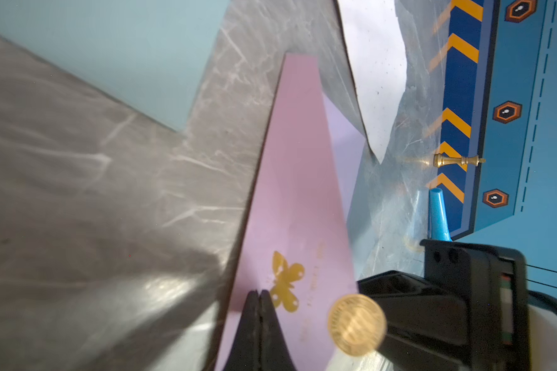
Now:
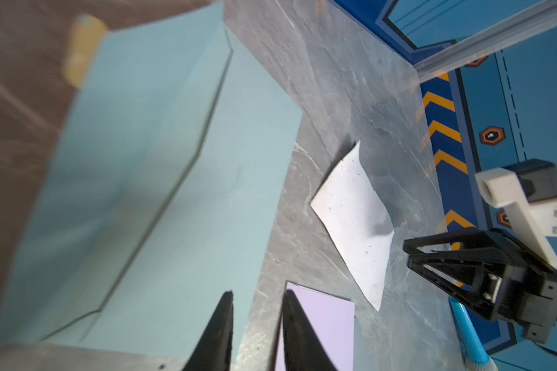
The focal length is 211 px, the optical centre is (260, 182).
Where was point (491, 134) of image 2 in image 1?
[520, 7]
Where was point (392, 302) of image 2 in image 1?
[390, 166]
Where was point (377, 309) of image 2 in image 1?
[379, 163]
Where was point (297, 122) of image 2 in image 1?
out of view
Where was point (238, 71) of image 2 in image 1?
out of view
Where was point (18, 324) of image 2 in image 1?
out of view
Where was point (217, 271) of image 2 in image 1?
out of view
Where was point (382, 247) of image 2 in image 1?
[392, 99]
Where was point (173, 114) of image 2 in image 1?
out of view
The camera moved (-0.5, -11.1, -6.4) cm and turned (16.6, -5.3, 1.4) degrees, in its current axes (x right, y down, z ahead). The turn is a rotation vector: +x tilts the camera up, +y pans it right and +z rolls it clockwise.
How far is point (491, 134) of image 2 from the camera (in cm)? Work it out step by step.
Same point in image 1: (520, 7)
Lens distortion: small, but non-square pixels can throw off triangulation
Depth ≈ 54.1 cm
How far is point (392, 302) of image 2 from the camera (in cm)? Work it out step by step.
Same point in image 1: (390, 166)
Lens distortion: small, but non-square pixels can throw off triangulation
Depth ≈ 30.4 cm
